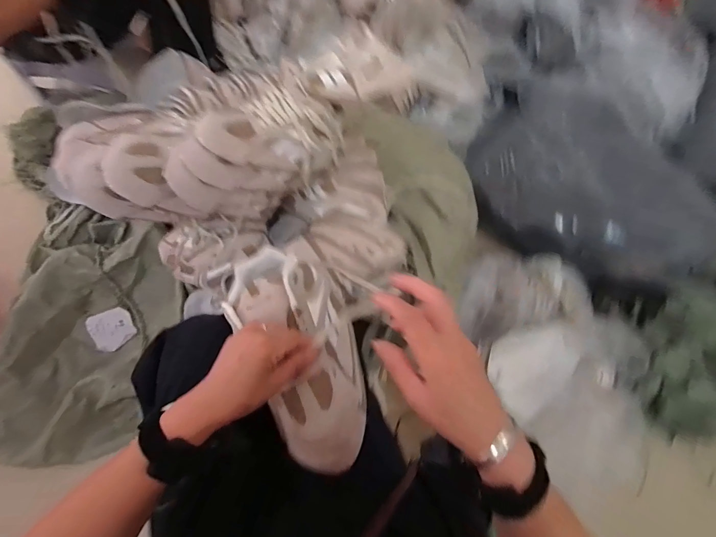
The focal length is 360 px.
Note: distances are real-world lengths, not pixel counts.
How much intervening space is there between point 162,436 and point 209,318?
0.172 metres

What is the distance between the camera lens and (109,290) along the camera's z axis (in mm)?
811

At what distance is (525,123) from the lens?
2.968 feet

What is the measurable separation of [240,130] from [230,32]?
0.784 metres

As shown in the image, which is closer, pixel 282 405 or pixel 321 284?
pixel 282 405

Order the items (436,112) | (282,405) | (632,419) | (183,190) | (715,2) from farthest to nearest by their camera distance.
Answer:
(715,2) → (436,112) → (632,419) → (183,190) → (282,405)

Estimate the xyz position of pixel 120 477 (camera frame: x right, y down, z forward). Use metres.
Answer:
(-0.194, 0.170, 0.294)

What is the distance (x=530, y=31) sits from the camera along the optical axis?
966 millimetres

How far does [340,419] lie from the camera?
0.405 meters

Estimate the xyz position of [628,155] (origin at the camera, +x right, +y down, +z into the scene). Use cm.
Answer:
(60.6, -25.2, 80.8)

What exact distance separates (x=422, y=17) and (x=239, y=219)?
712 millimetres

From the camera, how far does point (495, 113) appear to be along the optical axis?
0.939m

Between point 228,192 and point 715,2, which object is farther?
point 715,2

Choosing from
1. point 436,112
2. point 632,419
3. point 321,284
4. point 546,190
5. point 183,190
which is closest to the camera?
point 321,284

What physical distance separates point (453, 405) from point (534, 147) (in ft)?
2.618

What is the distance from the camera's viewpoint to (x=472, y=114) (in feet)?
2.898

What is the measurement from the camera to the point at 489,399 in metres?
0.287

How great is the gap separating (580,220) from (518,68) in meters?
0.477

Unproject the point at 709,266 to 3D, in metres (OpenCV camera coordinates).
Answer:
(0.763, -0.004, 0.784)

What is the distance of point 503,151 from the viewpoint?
901 mm

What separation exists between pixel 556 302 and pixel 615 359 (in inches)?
7.52

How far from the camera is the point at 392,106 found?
2.965 feet

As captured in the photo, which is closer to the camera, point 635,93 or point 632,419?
point 632,419
